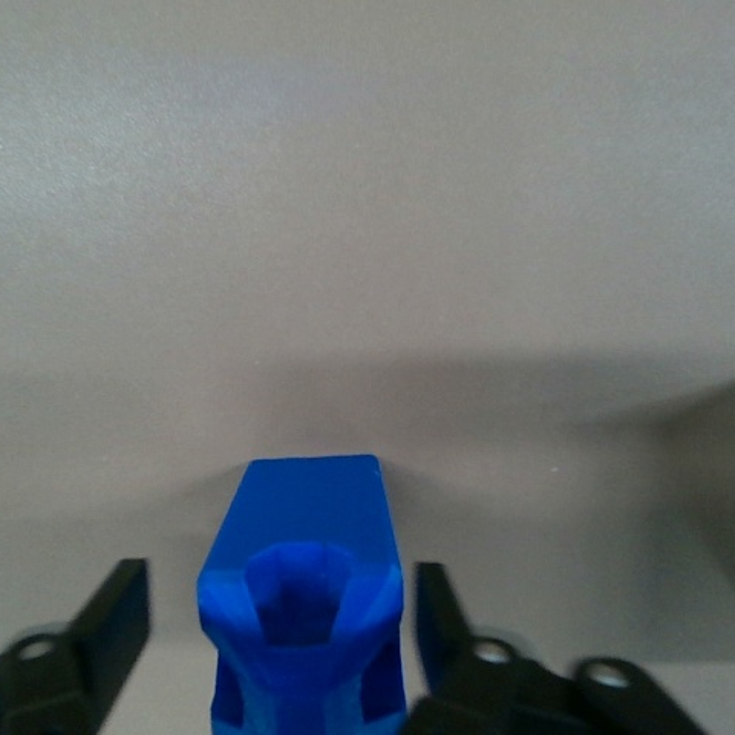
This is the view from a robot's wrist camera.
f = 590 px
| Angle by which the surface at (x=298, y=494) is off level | 90° |
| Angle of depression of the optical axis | 80° |
